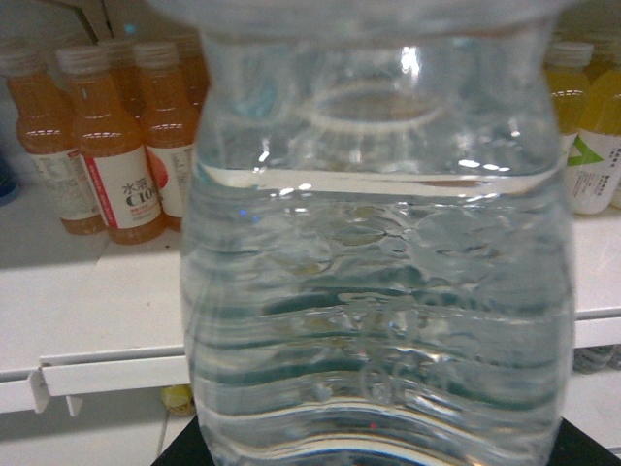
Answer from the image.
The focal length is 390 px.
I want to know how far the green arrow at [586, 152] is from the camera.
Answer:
Somewhere near 42.4 cm.
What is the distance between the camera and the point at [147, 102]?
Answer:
Close to 37.6 cm.
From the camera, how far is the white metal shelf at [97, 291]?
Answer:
It's 36.9 cm away.
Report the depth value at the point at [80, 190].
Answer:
About 42.4 cm from the camera.
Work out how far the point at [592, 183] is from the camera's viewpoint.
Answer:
Around 43.6 cm.
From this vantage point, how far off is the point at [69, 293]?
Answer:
The point at [69, 293] sits about 37.7 cm away.
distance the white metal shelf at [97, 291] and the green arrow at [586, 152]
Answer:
Just about 53.4 cm.
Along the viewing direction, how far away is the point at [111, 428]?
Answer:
I'd say 56.7 cm.
